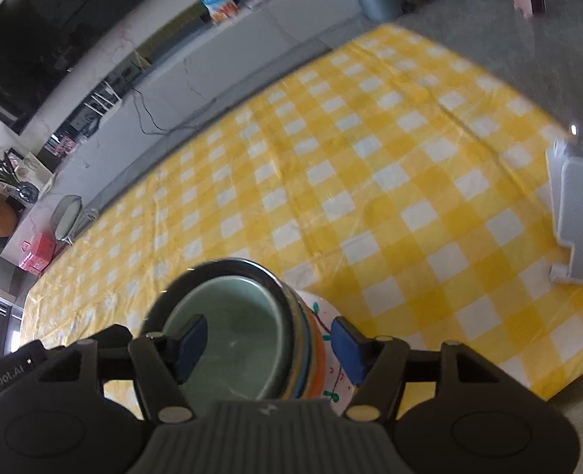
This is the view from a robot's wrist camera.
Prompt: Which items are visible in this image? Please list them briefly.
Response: Gripper, checked cloth, dark-rimmed round container, patterned round item, background clutter

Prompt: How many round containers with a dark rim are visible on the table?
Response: One

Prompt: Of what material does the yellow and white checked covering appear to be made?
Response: It appears to be made of fabric.

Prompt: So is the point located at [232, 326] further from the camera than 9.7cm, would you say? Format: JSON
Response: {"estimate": true}

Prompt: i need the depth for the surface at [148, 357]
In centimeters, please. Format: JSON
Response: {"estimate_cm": 7.7}

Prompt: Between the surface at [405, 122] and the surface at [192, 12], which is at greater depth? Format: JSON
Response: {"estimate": "surface at [192, 12]"}

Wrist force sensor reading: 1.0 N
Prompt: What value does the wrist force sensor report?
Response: 1.0 N

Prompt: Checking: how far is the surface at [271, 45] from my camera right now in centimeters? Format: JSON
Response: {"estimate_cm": 147.7}

